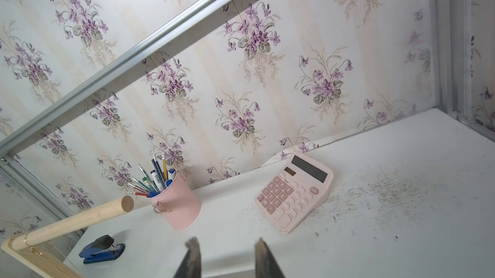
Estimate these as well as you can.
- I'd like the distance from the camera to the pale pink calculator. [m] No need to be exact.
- 0.42 m
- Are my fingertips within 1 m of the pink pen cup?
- yes
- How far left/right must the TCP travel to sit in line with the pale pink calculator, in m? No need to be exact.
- 0.14 m right
